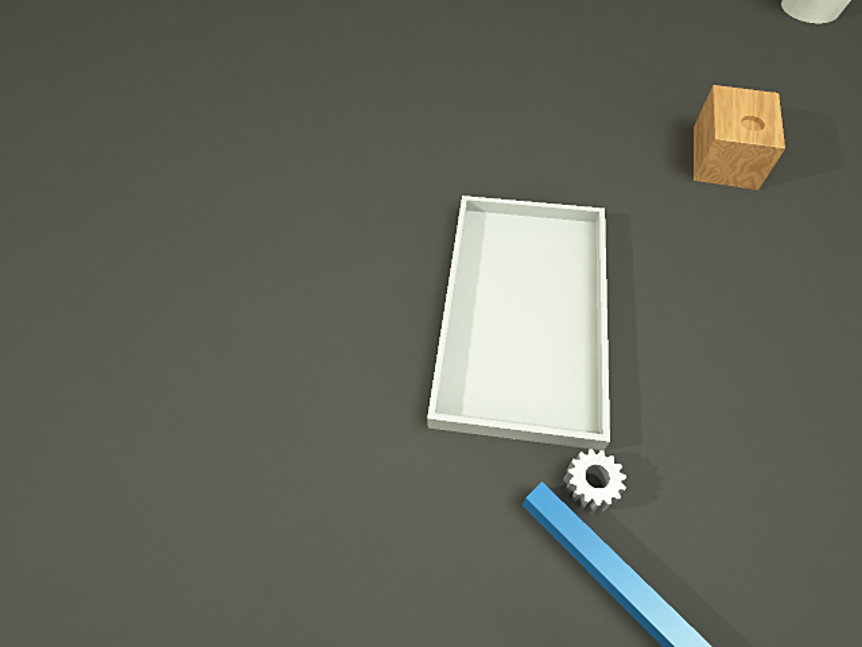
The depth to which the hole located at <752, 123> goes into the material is 0.004 m.
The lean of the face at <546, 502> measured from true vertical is 90 degrees.
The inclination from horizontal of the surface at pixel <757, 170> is 90 degrees.
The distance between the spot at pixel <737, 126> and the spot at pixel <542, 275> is 0.182 m.
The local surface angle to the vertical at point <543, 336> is 90 degrees.
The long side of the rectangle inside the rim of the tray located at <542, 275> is 0.167 m.
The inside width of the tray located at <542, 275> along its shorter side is 0.095 m.
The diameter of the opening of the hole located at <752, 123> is 0.017 m.
